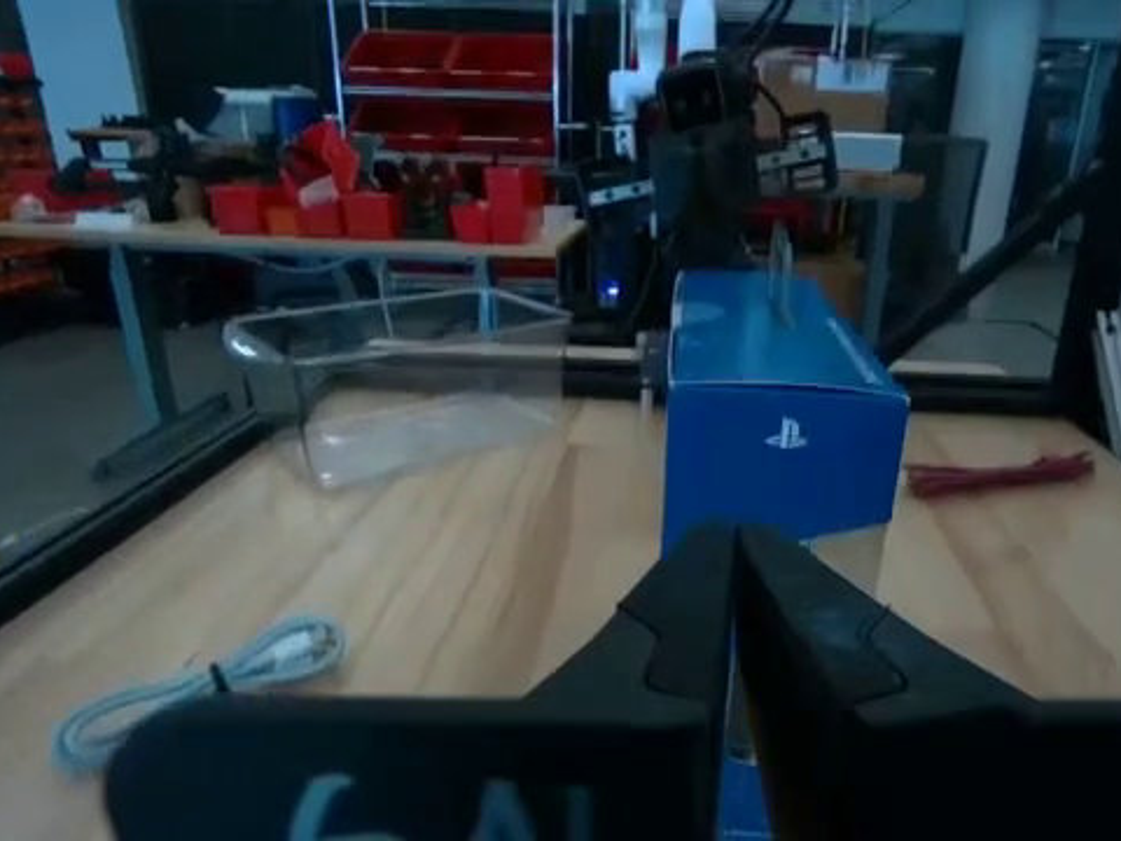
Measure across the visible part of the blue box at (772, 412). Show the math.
True size ≈ 6.4 cm
Edges: (669, 409), (907, 418)
Size in pixels = √((907 − 669)² + (418 − 409)²) = 238 px
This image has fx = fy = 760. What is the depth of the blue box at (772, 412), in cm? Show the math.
Distance = focal length × true size / size in pixels = 760 × 6.4 / 238 = 20.4 cm
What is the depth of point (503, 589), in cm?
43.5
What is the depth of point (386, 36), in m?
4.28
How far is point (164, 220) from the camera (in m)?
2.44
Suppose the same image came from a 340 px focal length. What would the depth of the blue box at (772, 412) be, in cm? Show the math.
Distance = focal length × true size / size in pixels = 340 × 6.4 / 238 = 9.1 cm
